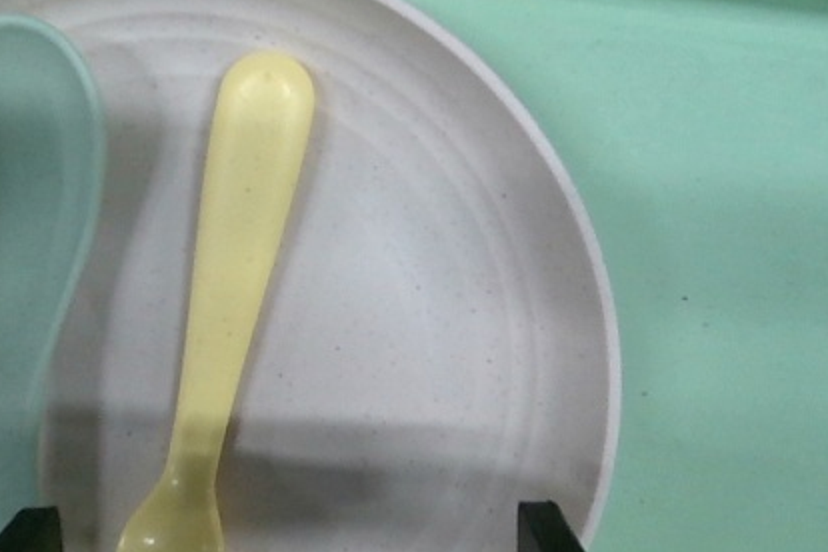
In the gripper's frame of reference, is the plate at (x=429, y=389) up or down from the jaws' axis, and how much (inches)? up: 0.7 inches
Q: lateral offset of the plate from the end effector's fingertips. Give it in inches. right: 1.3 inches
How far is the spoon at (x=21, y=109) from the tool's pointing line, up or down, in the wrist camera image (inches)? up: 3.4 inches
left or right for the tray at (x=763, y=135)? right
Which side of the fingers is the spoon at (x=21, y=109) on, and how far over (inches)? left: 2.4 inches
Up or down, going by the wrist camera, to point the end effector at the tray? up
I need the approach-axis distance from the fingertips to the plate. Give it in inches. 1.2 inches
